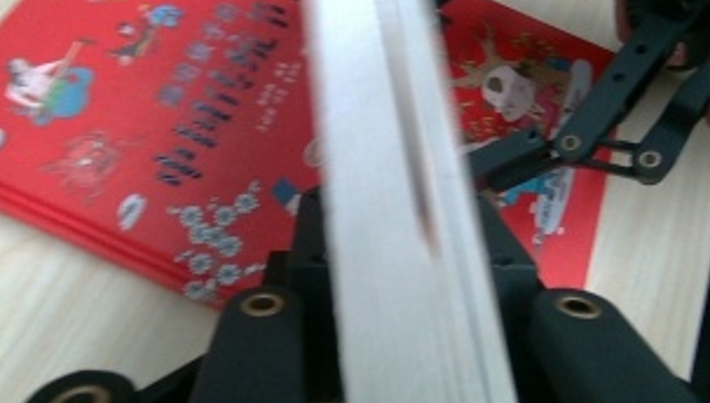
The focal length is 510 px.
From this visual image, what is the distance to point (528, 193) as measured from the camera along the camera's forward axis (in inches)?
7.91

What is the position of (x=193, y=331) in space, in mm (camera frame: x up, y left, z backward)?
(-45, 56, -175)

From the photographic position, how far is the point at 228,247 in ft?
0.578

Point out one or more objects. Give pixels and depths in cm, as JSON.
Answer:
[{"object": "red book", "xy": [139, 106], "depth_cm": 18.9}]

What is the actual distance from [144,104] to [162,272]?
2.57 inches

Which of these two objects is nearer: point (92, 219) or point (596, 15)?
point (92, 219)

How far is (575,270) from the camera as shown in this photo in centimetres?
19.3

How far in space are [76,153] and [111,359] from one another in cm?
7.3

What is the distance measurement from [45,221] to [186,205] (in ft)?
0.152

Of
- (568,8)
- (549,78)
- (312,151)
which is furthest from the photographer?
(568,8)

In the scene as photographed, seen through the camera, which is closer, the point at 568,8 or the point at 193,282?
the point at 193,282

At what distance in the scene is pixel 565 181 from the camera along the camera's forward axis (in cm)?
20.5

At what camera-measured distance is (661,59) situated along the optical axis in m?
0.155

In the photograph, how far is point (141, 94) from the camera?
19.0 cm

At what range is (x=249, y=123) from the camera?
19.3cm

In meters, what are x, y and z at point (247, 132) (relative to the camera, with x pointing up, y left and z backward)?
(0.026, 0.041, -0.192)

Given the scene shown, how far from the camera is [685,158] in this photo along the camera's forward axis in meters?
0.231

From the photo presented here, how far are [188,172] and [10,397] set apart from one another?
0.299 ft
